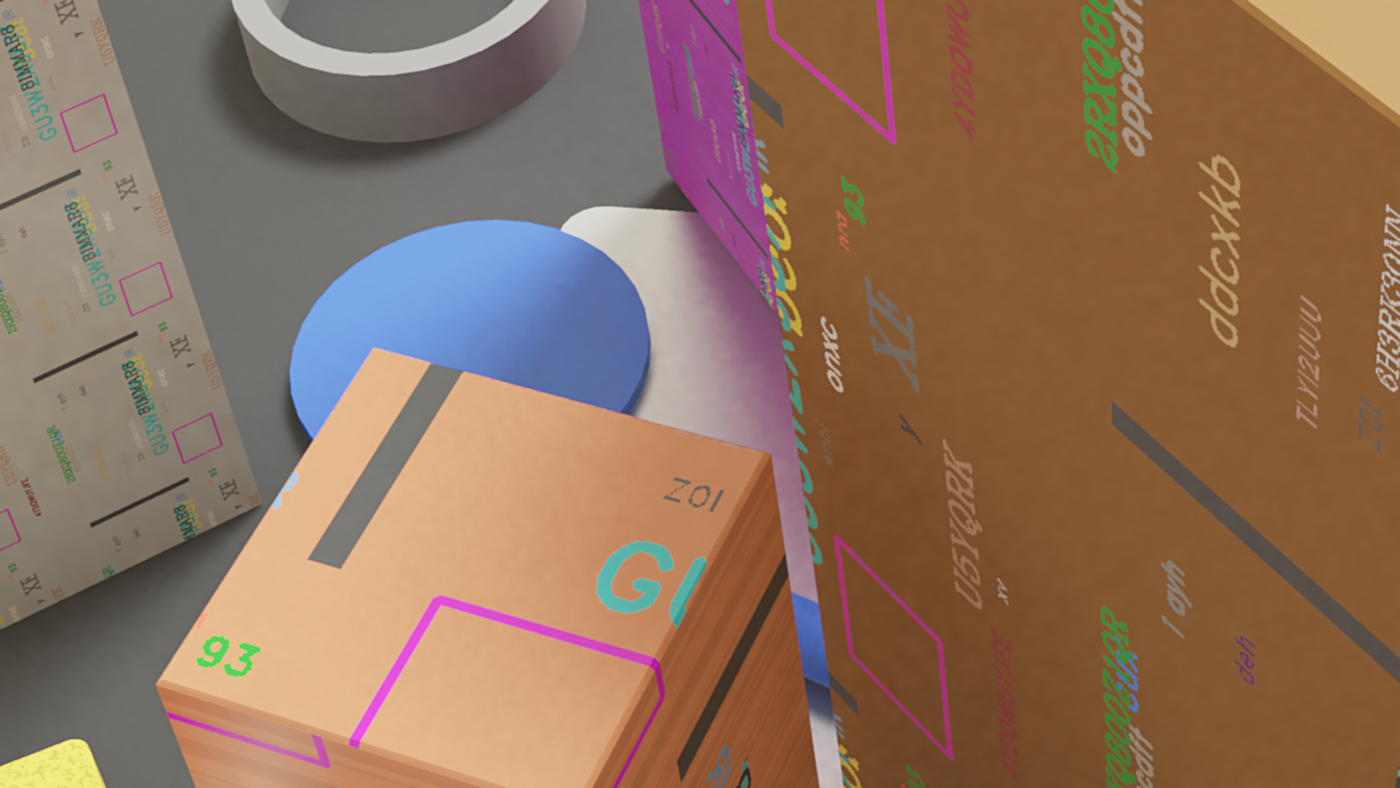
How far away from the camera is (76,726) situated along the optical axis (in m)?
0.753

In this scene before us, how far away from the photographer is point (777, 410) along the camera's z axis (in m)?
0.789

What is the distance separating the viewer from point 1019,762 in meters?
0.596

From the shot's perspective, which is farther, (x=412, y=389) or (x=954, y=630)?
(x=954, y=630)

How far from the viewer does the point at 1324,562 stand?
1.493 ft

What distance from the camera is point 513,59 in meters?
0.860

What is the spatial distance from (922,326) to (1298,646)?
8.8 cm

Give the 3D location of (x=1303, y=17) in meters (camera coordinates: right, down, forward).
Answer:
(0.072, -0.045, 0.396)

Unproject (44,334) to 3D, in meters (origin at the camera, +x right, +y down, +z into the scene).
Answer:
(-0.142, -0.013, 0.721)

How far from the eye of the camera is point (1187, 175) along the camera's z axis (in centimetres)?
43.2

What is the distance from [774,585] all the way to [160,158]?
371 mm

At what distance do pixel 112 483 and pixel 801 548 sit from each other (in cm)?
15.8

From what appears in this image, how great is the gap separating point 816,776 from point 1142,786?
0.069 metres

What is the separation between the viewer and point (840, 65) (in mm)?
507

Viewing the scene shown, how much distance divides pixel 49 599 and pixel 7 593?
1.2 centimetres

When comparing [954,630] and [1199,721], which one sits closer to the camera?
[1199,721]

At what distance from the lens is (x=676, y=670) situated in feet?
1.685

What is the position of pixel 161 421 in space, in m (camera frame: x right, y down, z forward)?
(-0.122, 0.006, 0.756)

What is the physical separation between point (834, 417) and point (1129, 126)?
0.156 metres

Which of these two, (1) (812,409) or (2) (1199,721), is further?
(1) (812,409)

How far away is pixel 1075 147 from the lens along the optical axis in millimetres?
455
